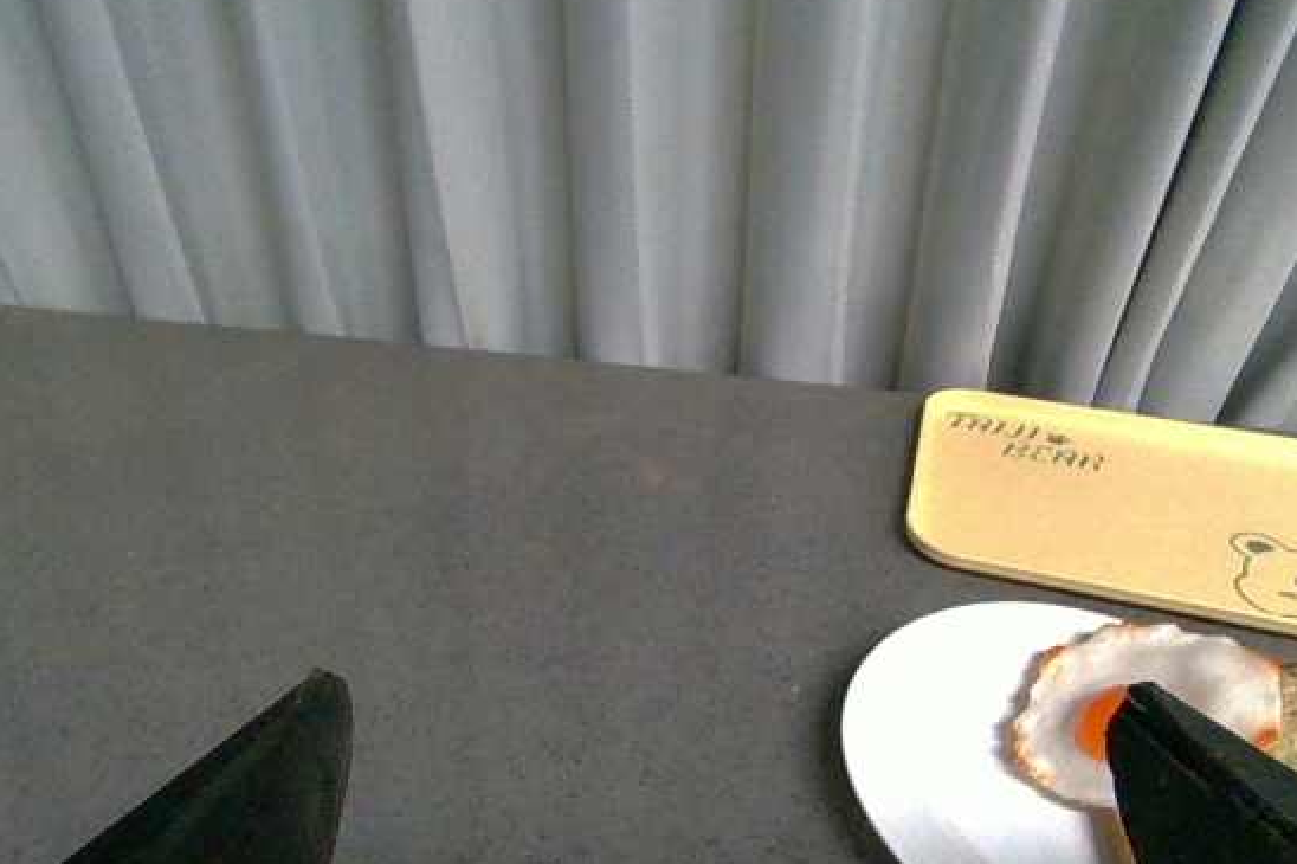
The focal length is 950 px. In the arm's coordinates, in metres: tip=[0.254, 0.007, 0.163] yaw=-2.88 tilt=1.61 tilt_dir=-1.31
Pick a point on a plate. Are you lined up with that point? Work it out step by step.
Plate: pixel (947, 756)
Spot straight below the gripper: below the picture
Offset right in the picture: about 0.130 m
Offset up in the picture: about 0.228 m
Picture right, in the arm's axes = (cos(yaw), sin(yaw)) = (cos(-2.88), sin(-2.88)) = (-0.966, -0.259)
Picture up, in the arm's axes = (-sin(yaw), cos(yaw)) = (0.259, -0.966)
Move = offset right * picture right + offset up * picture up = 0.130 * (-0.966, -0.259) + 0.228 * (0.259, -0.966) = (-0.067, -0.254) m
New position = tip + move = (0.254, 0.007) + (-0.067, -0.254) = (0.187, -0.247) m
Length of the move = sqrt((-0.067)^2 + (-0.254)^2) = 0.263 m
Lined up (within 0.02 m)? 0.263 >= 0.02, so no
